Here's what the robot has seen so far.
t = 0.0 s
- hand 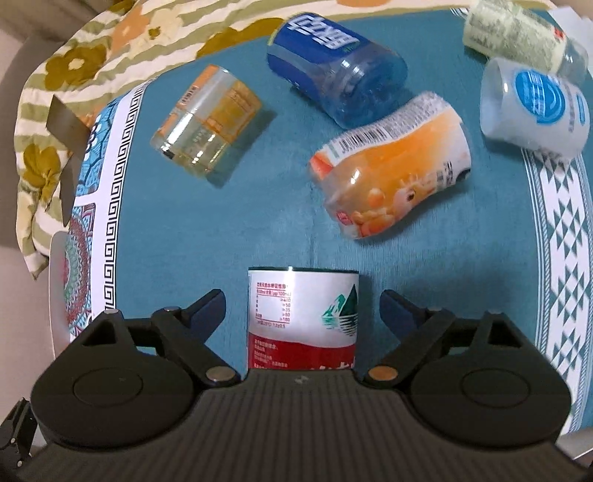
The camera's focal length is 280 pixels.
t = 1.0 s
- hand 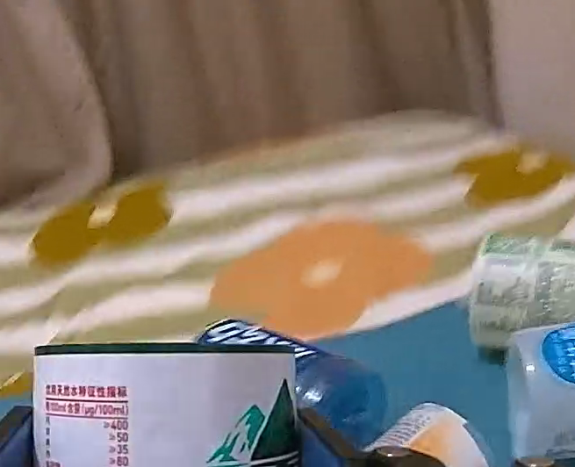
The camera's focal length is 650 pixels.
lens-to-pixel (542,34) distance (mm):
1180
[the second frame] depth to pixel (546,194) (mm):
885
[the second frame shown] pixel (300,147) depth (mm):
1261
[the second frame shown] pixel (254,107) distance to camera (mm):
1460
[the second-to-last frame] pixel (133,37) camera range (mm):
687
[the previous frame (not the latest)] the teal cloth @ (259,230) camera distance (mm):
208
